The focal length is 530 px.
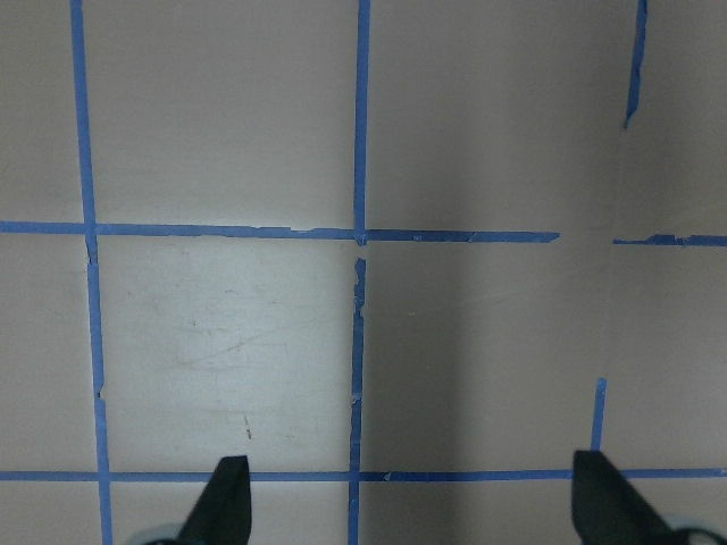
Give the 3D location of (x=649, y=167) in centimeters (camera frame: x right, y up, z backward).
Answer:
(26.0, 9.9, -48.4)

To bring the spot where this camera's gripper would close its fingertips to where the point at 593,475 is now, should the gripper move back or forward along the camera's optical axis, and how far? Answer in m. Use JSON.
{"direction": "back", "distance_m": 0.030}

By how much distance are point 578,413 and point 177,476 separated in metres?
0.397

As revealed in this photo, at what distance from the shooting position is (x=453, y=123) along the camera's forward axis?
468 millimetres

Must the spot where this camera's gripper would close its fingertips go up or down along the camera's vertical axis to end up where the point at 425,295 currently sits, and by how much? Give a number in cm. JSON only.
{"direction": "up", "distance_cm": 3.8}

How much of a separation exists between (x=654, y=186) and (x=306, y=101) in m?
0.328

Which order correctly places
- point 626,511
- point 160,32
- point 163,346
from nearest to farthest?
point 626,511
point 160,32
point 163,346

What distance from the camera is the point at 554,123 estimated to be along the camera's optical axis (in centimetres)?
47.3

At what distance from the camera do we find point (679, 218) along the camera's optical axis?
0.494m

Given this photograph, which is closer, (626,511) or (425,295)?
(626,511)

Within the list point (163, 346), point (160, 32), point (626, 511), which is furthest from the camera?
point (163, 346)

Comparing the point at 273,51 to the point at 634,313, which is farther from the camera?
the point at 634,313

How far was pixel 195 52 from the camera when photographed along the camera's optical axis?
1.468 feet

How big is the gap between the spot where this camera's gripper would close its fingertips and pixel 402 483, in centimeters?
39.3

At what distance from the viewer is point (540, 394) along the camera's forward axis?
515mm

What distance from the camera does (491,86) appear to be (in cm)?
46.5

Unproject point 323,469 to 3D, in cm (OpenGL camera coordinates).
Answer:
(-4.3, -19.1, -51.6)

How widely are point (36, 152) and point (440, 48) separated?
0.360 meters

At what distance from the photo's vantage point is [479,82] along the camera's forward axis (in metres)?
0.464

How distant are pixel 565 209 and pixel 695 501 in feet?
1.117

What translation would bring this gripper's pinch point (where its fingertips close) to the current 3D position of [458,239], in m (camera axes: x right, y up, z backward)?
(0.072, 0.090, -0.324)

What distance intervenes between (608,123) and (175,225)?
0.400 m

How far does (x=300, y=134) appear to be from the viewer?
0.463 metres

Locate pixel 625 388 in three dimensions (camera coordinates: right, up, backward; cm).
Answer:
(25.5, -11.3, -51.9)

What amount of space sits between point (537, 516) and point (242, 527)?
48.5 centimetres

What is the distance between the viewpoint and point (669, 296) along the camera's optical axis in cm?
50.6
